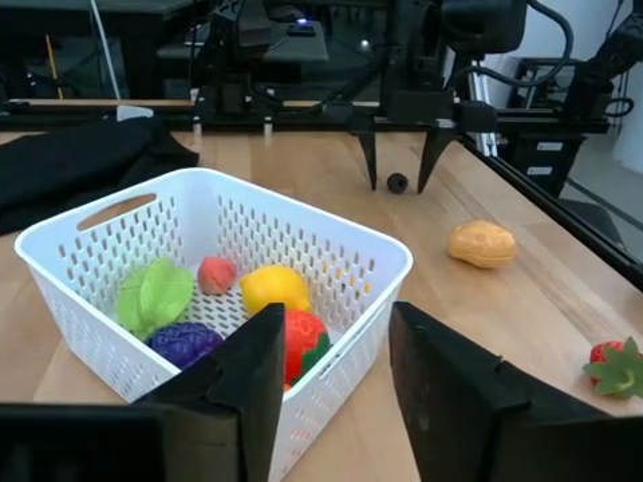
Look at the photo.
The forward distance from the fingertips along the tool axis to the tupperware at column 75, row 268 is 16 centimetres.
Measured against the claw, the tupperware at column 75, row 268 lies left.
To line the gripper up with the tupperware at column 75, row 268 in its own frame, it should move 15 centimetres to the left and 5 centimetres down.
